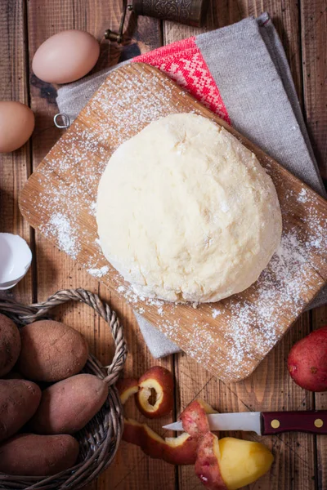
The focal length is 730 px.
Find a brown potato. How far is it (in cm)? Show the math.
Location: (69, 404)
Edge pixels: (31, 429), (104, 381)
Apparent size = √((104 - 31)² + (429 - 381)²) = 87 px
Physical size ≈ 8.0 cm
Depth = focal length · physical size / apparent size = 730 · 8.0 / 87 = 67.1 cm
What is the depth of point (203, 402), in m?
0.73
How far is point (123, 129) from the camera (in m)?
0.70
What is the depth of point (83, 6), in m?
0.74
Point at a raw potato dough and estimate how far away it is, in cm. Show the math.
Location: (186, 211)
Edge pixels: (134, 136), (242, 290)
Apparent size = √((242 - 134)² + (290 - 136)²) = 188 px
Physical size ≈ 16.5 cm
Depth = focal length · physical size / apparent size = 730 · 16.5 / 188 = 64.1 cm
